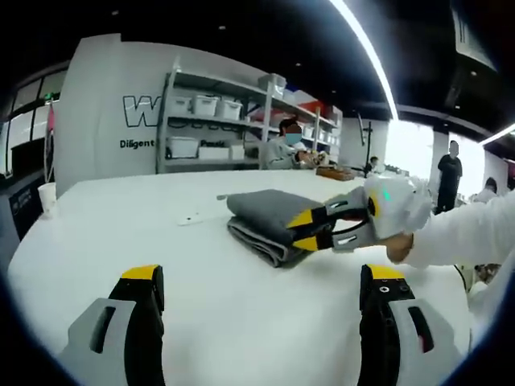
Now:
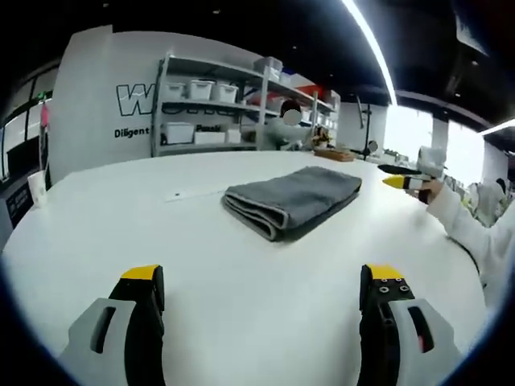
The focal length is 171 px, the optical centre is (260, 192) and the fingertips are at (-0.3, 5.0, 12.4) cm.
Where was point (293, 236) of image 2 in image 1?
[294, 261]
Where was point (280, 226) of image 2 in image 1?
[282, 253]
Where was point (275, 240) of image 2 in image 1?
[278, 266]
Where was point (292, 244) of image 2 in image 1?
[294, 268]
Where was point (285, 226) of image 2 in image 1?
[287, 253]
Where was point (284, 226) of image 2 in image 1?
[286, 253]
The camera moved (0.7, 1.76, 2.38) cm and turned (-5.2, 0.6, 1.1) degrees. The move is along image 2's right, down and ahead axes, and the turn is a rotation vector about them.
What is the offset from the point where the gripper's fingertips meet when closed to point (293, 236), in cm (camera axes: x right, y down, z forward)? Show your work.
In image 1: (294, 261)
Lens distortion: small
With the camera's turn undone = (294, 261) rotated by (5.2, -0.6, -1.1) degrees = (292, 243)
Disparity in y = 243 - 236 = 7 px, too small to triangulate
Depth ≈ 21.6 cm
Right of the camera = (x - centre x) × depth / focal length = (293 - 260) × 21.6 / 171 = 4.2 cm
Down from the camera = (y - centre y) × depth / focal length = (236 - 192) × 21.6 / 171 = 5.6 cm
Offset = (right, down, depth) - fingertips = (4.2, 5.6, 21.6) - (-0.3, 5.0, 12.4) = (4.5, 0.6, 9.2) cm
If I closed now, would that point be between the fingertips? no
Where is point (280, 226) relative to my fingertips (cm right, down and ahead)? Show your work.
In image 1: (282, 253)
Lens distortion: small
With the camera's turn undone = (282, 253) rotated by (5.2, -0.6, -1.1) degrees = (281, 236)
Disparity in y = 236 - 226 = 10 px
Pixels from centre = 236 - 192 = 44 px
Depth = (focal length × move down - pixels from centre × move ahead) / disparity = (171 × 1.76 - 44 × 2.38) / 10 = (300.96 - 104.72) / 10 = 196.24 / 10 = 19.6 cm
Right of the camera = (x - centre x) × depth / focal length = (280 - 260) × 19.6 / 171 = 2.3 cm
Down from the camera = (y - centre y) × depth / focal length = (226 - 192) × 19.6 / 171 = 3.9 cm
Offset = (right, down, depth) - fingertips = (2.3, 3.9, 19.6) - (-0.3, 5.0, 12.4) = (2.6, -1.1, 7.2) cm
If I closed now, would that point be between the fingertips? no
